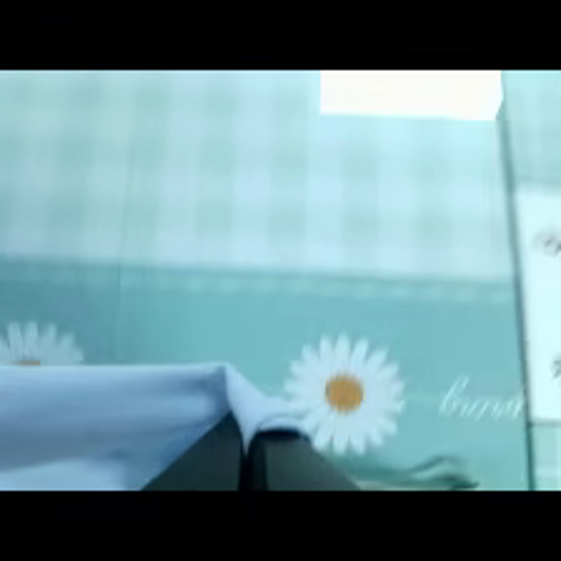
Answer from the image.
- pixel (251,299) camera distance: 23.8 in
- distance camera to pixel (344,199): 25.1 in
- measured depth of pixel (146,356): 23.2 in
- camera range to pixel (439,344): 23.4 in
